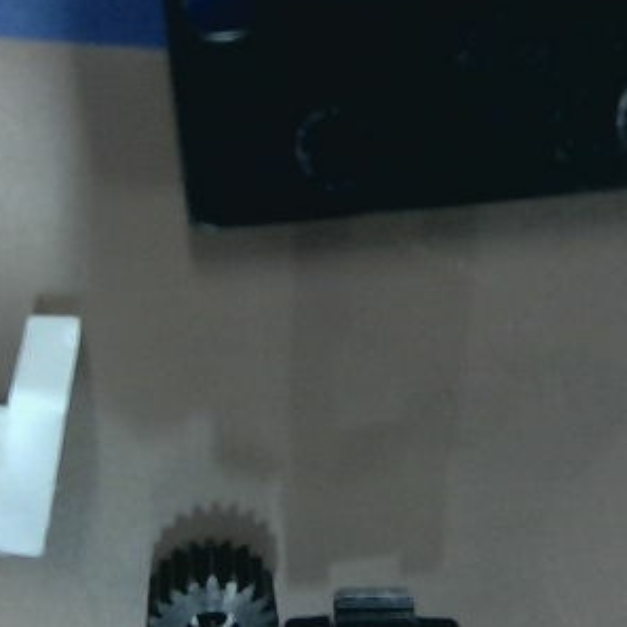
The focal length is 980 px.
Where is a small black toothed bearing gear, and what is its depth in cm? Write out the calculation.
Pixel: (212, 590)
Edge pixels: (148, 612), (275, 612)
Apparent size = 275 - 148 = 127 px
Physical size ≈ 2.0 cm
Distance from the camera = focal length · physical size / apparent size = 980 · 2.0 / 127 = 15.4 cm
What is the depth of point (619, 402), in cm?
16.2
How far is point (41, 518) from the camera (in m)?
0.13
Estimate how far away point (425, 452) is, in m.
0.16
